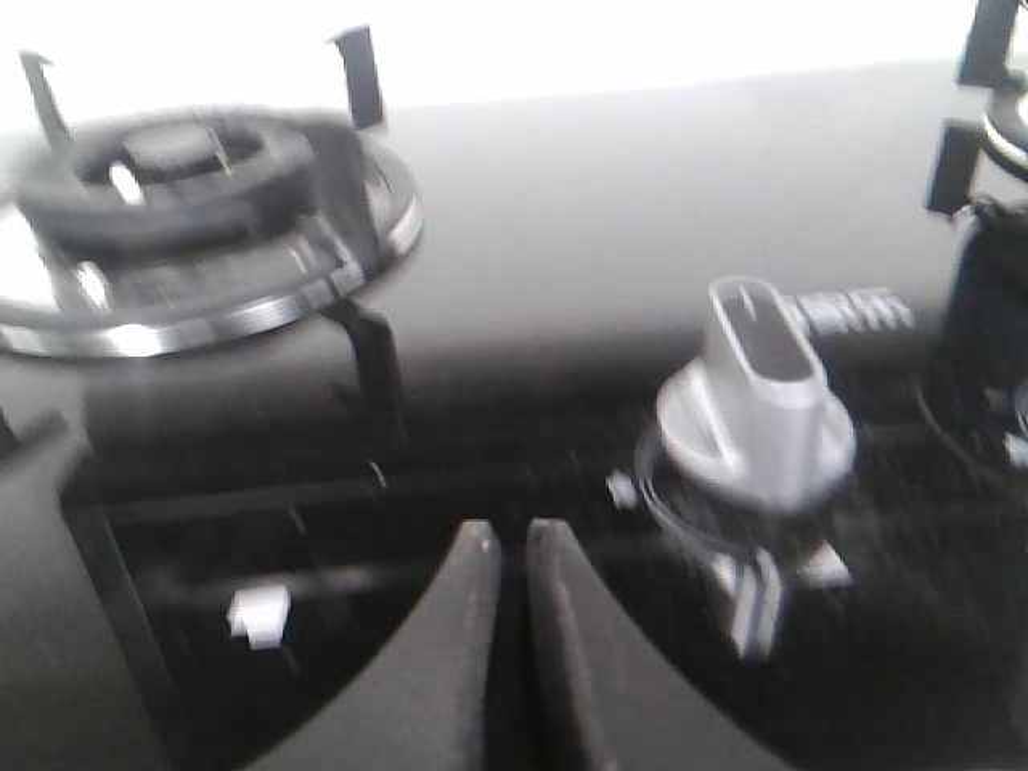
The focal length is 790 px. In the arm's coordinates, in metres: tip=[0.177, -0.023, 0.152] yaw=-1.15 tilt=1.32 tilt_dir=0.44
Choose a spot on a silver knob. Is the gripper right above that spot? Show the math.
Silver knob: at (755, 426)
Where the gripper would land: (526, 748)
Offset right in the picture ≈ 0.051 m
Offset up in the picture ≈ 0.052 m
Picture right, in the arm's axes = (cos(yaw), sin(yaw)) = (cos(-1.15), sin(-1.15)) = (0.408, -0.913)
Picture up, in the arm's axes = (-sin(yaw), cos(yaw)) = (0.913, 0.408)
Move = offset right × picture right + offset up × picture up = 0.051 × (0.408, -0.913) + 0.052 × (0.913, 0.408) = (0.068, -0.025) m
New position = tip + move = (0.177, -0.023) + (0.068, -0.025) = (0.245, -0.048) m
Length of the move = √(0.068² + (-0.025)²) = 0.072 m
Lined up (within 0.02 m)? 0.072 ≥ 0.02, so no
